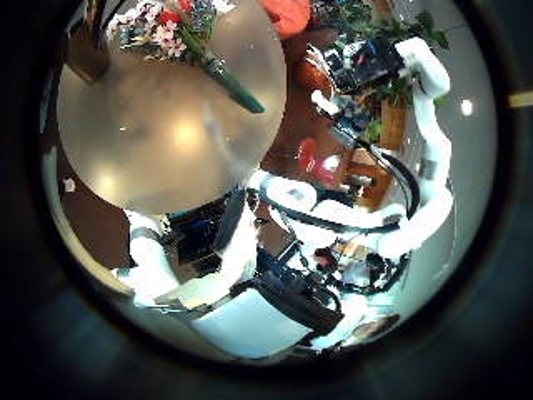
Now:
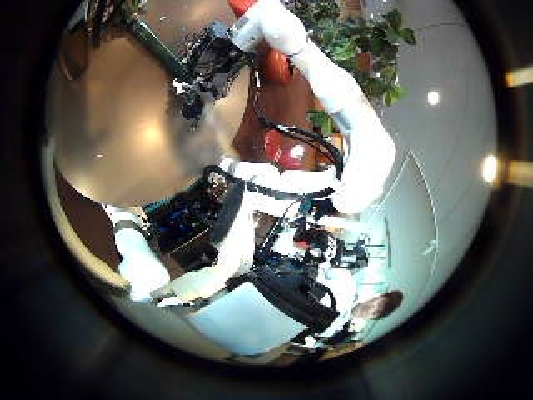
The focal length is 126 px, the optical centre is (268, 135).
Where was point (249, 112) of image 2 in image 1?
[284, 122]
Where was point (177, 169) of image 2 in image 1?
[207, 180]
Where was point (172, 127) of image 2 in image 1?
[204, 136]
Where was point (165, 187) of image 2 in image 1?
[192, 197]
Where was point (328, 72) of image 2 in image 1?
moved
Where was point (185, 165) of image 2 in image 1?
[216, 177]
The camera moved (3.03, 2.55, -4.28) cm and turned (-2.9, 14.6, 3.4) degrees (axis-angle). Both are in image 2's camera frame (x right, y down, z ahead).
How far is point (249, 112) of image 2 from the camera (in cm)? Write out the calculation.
Match in image 1: (284, 122)
Lens distortion: small
Corrected for the turn = (284, 122) rotated by (2.9, -14.6, -3.4) degrees = (251, 115)
Shift in y = 115 - 112 = 3 px, too small to triangulate
Depth ≈ 183.0 cm
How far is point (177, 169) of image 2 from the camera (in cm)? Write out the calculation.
Match in image 1: (207, 180)
Lens distortion: too large to triangulate
Depth ≈ 34.3 cm
